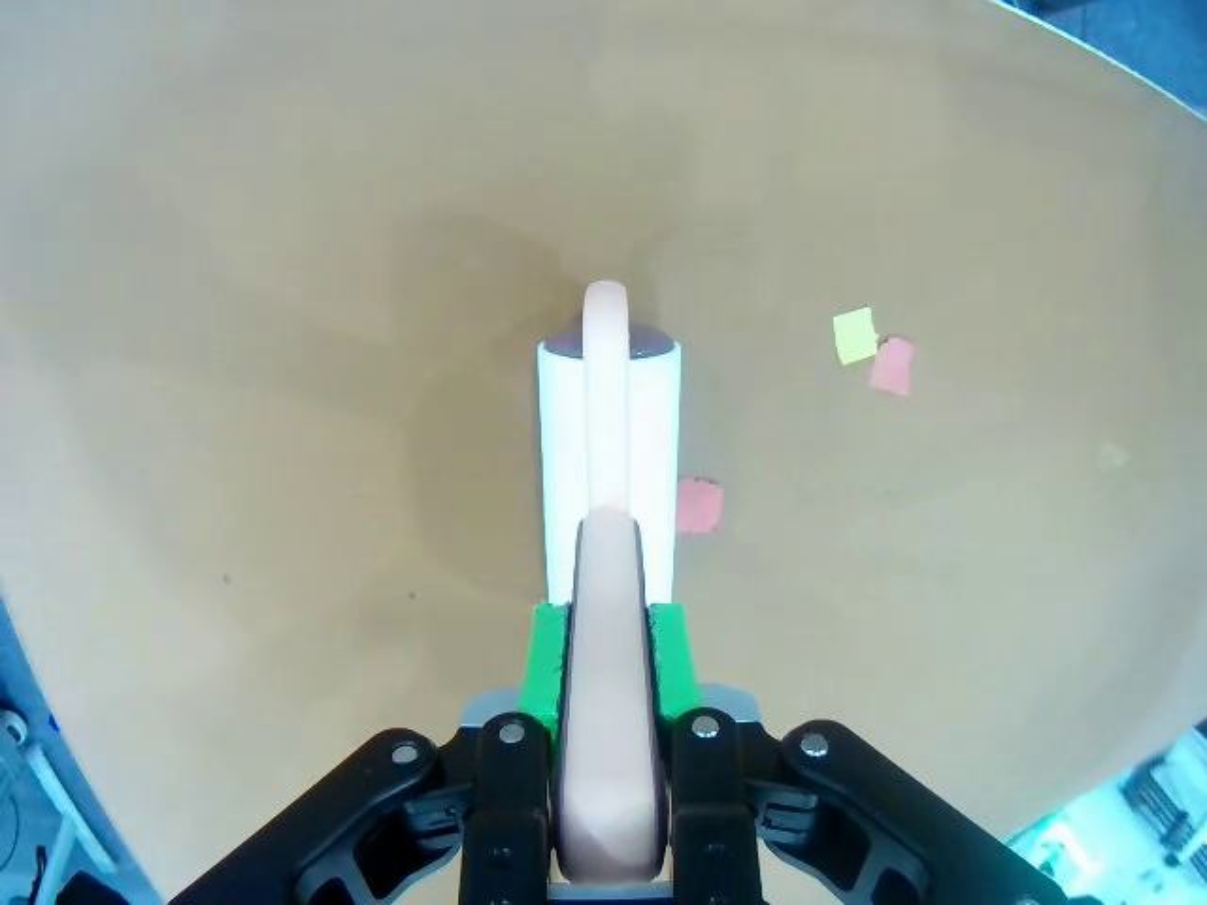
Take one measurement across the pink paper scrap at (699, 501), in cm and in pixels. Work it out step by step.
True size: about 2.2 cm
Edges: (698, 533), (701, 478)
Size in pixels = sqrt((701 - 698)^2 + (533 - 478)^2) = 55 px
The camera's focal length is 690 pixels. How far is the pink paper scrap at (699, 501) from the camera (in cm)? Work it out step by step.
Distance from the camera = focal length * true size / size in pixels = 690 * 2.2 / 55 = 27.6 cm
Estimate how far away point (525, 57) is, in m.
0.193
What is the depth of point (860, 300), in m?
0.251
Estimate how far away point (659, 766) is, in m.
0.106
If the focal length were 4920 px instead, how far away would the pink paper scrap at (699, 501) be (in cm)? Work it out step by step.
Distance from the camera = focal length * true size / size in pixels = 4920 * 2.2 / 55 = 196.8 cm
